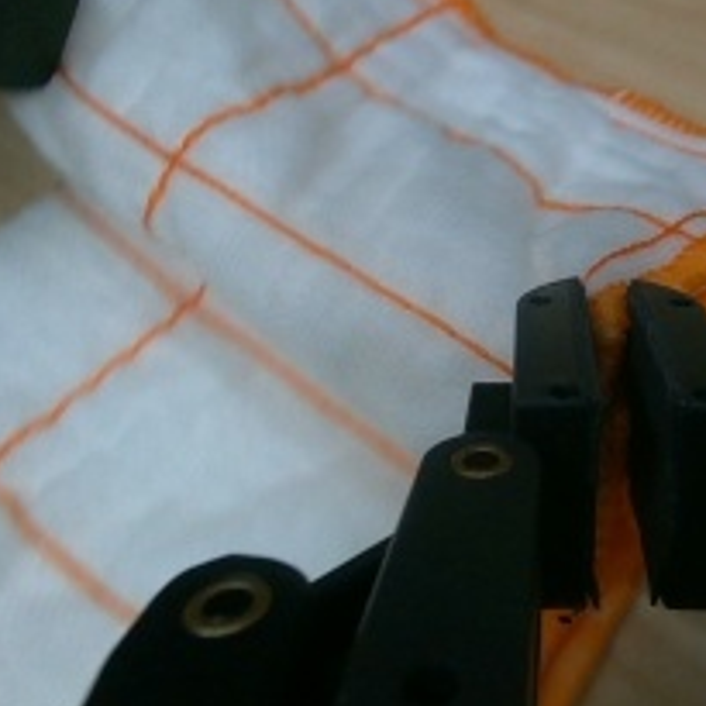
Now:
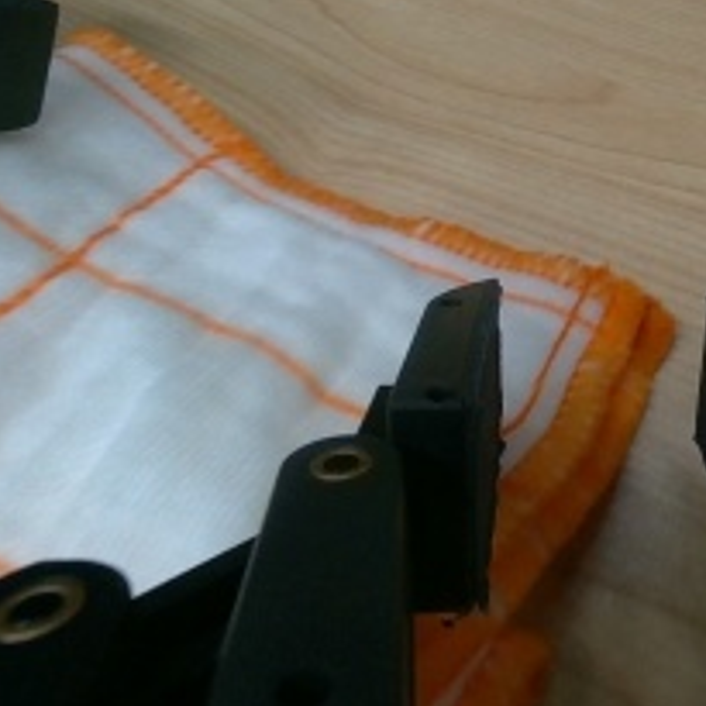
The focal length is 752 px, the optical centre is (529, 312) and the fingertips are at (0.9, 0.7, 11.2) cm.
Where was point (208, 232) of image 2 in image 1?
[443, 68]
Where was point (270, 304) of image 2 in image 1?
[500, 128]
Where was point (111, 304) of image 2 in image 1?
[377, 107]
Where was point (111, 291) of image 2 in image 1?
[374, 98]
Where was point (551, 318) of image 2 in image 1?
out of view
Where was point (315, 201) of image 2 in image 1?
[525, 59]
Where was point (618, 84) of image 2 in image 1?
out of view
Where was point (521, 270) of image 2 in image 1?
out of view
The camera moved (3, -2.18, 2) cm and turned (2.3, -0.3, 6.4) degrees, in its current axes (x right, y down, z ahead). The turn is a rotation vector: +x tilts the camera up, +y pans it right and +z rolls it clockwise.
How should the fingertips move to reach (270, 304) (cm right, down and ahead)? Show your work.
Same point in image 1: (500, 128)
Lens distortion: small
With the camera's turn undone = (500, 128) rotated by (-2.3, 0.3, -6.4) degrees = (486, 164)
Parallax in x = 486 - 270 = 216 px
Pixels from centre = 486 - 529 = -43 px
Depth = (focal length × move right - pixels from centre × move ahead) / parallax = (752 × 3 - (-43) × 2) / 216 = (2256 - (-86)) / 216 = 2342 / 216 = 10.8 cm
Right of the camera = (x - centre x) × depth / focal length = (270 - 529) × 10.8 / 752 = -3.7 cm
Down from the camera = (y - centre y) × depth / focal length = (304 - 312) × 10.8 / 752 = -0.1 cm
Offset = (right, down, depth) - fingertips = (-3.7, -0.1, 10.8) - (0.9, 0.7, 11.2) = (-4.6, -0.8, -0.4) cm
Between the fingers? maybe
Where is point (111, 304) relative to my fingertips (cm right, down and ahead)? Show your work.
Same point in image 1: (377, 107)
Lens distortion: small
With the camera's turn undone = (377, 107) rotated by (-2.3, 0.3, -6.4) degrees = (363, 157)
Parallax in x = 363 - 111 = 252 px
Pixels from centre = 363 - 529 = -166 px
Depth = (focal length × move right - pixels from centre × move ahead) / parallax = (752 × 3 - (-166) × 2) / 252 = (2256 - (-332)) / 252 = 2588 / 252 = 10.3 cm
Right of the camera = (x - centre x) × depth / focal length = (111 - 529) × 10.3 / 752 = -5.7 cm
Down from the camera = (y - centre y) × depth / focal length = (304 - 312) × 10.3 / 752 = -0.1 cm
Offset = (right, down, depth) - fingertips = (-5.7, -0.1, 10.3) - (0.9, 0.7, 11.2) = (-6.6, -0.8, -0.9) cm
Between the fingers? no
